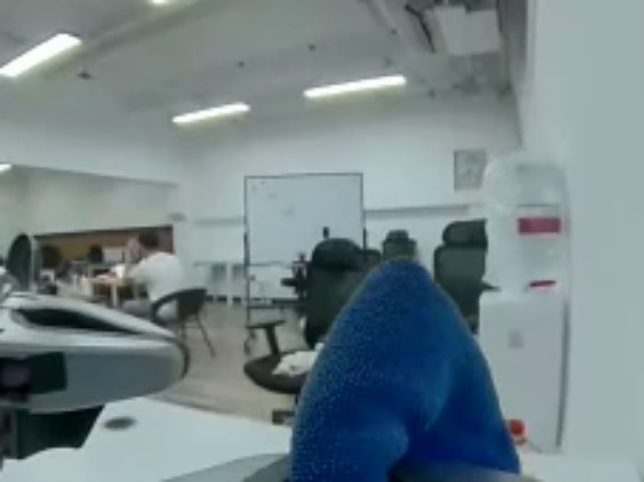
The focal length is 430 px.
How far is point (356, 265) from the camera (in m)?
2.18
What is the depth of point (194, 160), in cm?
542.1
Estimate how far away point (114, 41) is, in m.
4.24
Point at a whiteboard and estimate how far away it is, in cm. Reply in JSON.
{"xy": [290, 211], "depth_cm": 430.4}
